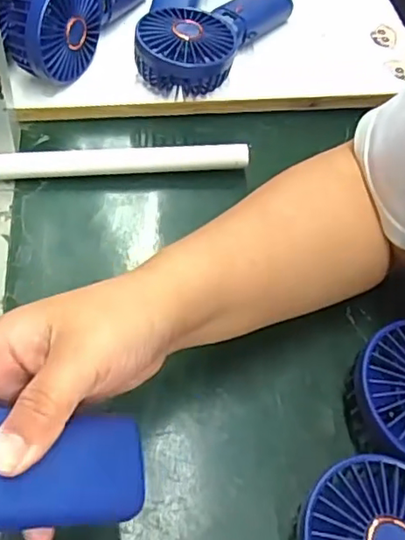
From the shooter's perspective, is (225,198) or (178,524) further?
(225,198)

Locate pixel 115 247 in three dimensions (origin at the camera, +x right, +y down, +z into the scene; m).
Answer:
(-0.065, -0.018, 0.439)

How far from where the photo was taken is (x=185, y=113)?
50.6cm

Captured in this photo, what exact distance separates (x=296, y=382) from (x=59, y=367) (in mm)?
212

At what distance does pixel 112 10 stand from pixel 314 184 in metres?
0.268

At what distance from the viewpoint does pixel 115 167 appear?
45.6 centimetres

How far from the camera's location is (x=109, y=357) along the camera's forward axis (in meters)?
0.251

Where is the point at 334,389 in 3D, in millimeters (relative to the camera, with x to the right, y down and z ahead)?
(87, 77, 411)

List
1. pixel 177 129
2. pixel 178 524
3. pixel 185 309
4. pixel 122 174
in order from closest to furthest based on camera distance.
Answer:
pixel 185 309 < pixel 178 524 < pixel 122 174 < pixel 177 129

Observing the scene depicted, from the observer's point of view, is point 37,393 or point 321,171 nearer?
point 37,393

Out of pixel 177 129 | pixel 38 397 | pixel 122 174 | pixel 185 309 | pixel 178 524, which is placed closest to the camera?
pixel 38 397

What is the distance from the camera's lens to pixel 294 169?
0.403m

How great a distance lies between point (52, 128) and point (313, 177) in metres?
0.231

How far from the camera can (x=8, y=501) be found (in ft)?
0.786

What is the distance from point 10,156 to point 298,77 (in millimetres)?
273

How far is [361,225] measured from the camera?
14.18 inches

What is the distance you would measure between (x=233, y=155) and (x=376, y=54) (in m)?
0.205

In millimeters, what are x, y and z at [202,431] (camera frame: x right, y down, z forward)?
(-1, 98, 386)

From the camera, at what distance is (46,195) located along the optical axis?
451mm

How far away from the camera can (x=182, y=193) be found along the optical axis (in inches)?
18.67

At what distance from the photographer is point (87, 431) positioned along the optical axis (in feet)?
0.883

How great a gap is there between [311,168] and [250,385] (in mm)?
152

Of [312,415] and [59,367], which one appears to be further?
[312,415]
